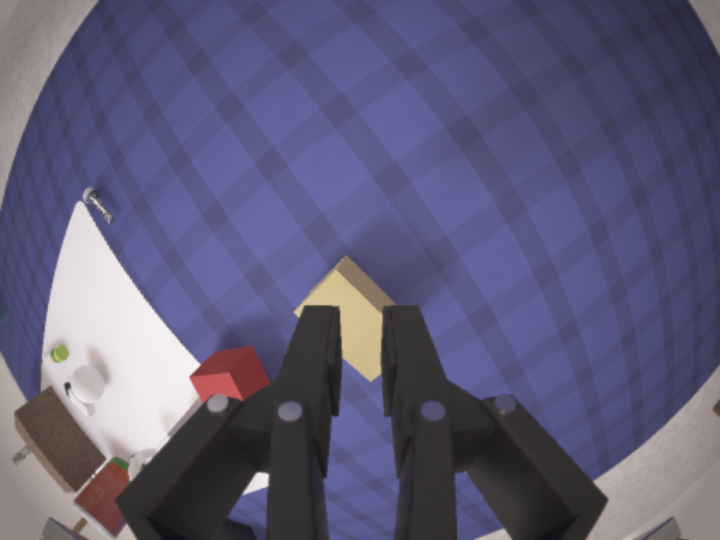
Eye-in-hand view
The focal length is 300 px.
- In three-dimensional space, how far apart are the marker at pixel (55,356) and the can at pixel (111,485)?
- About 18.2 centimeters.
- Compare the depth of the plug at pixel (83,407) and the surface at (611,59); which is closer to the camera?
- The surface at (611,59).
- Tell me the distance between the camera and the cube at pixel (229,374).
- About 14.8 centimeters.
- how far is it the box at pixel (72,433) to the bolt at pixel (93,197)
- About 38.6 centimeters.
